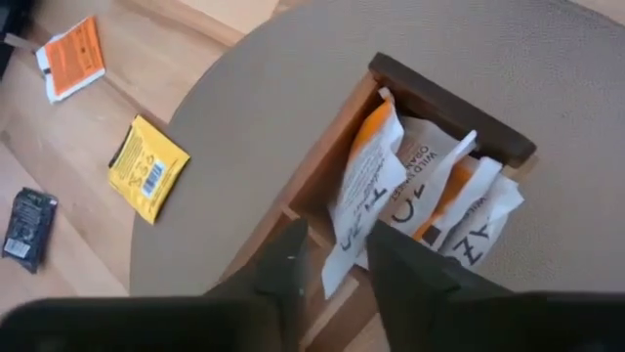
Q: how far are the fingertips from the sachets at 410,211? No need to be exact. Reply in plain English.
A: Straight-line range from the fingertips to the sachets at 410,211: 1 inch.
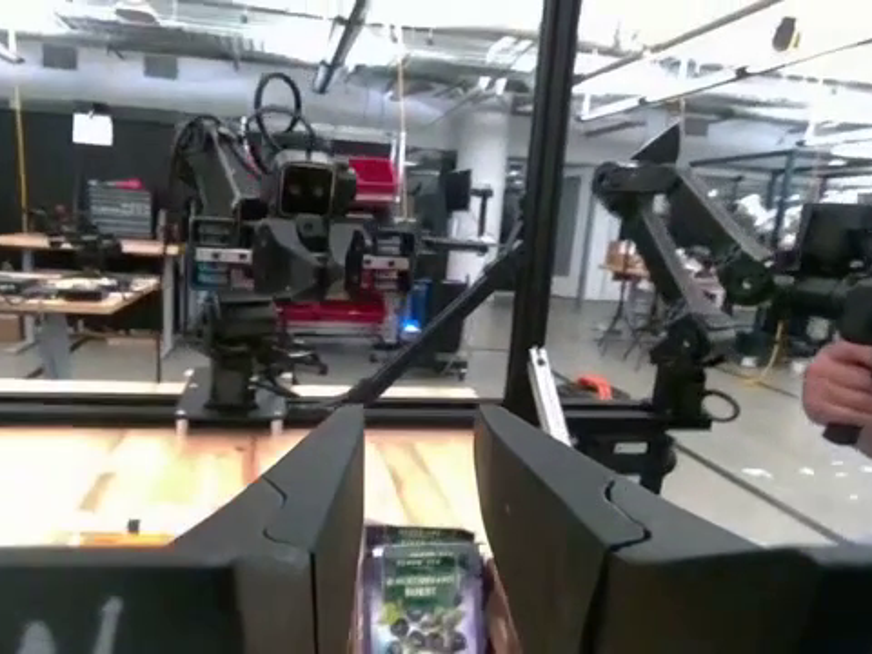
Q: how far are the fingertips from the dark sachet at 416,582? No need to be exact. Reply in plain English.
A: Straight-line range from the fingertips to the dark sachet at 416,582: 9 inches.
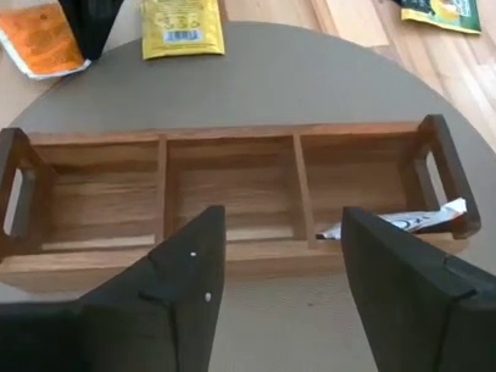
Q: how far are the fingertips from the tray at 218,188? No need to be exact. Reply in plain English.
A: Straight-line range from the fingertips to the tray at 218,188: 6 inches.
